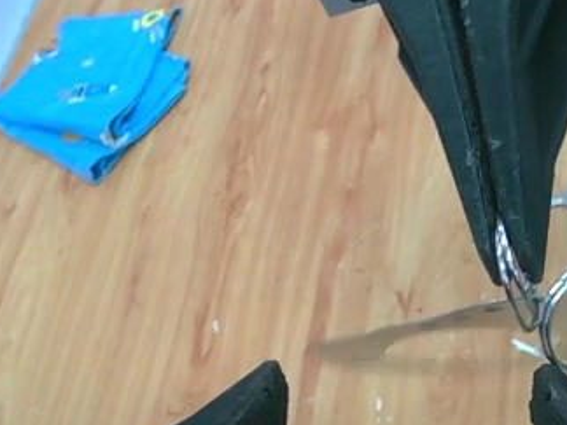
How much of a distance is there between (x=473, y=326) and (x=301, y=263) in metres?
0.149

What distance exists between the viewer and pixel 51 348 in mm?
648

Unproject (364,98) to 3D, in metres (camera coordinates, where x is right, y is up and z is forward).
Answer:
(0.070, 0.095, 0.643)

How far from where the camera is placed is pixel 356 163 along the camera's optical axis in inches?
23.97

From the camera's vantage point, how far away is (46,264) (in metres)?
0.705

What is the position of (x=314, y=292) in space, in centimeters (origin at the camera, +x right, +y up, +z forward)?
(2.4, -6.0, 56.0)

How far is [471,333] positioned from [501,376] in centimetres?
3.8

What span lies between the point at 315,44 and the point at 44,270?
1.029 ft

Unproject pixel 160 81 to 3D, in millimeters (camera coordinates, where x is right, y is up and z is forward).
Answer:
(-113, 123, 760)

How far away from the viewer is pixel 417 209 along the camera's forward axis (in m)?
0.559

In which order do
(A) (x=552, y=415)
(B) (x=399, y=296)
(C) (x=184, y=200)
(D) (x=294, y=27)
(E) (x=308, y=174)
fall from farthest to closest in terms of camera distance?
(D) (x=294, y=27) > (C) (x=184, y=200) > (E) (x=308, y=174) > (B) (x=399, y=296) > (A) (x=552, y=415)

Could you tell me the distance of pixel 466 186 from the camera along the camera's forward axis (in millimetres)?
129

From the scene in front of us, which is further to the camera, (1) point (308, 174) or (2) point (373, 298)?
(1) point (308, 174)

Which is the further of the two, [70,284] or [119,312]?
[70,284]

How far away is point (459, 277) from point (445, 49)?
0.401 meters

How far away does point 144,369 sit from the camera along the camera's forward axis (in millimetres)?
592

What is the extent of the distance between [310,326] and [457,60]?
430 millimetres

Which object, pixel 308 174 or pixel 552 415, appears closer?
pixel 552 415

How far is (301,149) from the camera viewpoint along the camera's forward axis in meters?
0.643

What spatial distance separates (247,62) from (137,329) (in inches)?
10.72

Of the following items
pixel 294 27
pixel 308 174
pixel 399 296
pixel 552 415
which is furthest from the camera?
pixel 294 27

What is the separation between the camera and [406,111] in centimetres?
61.5

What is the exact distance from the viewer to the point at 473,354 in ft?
1.563
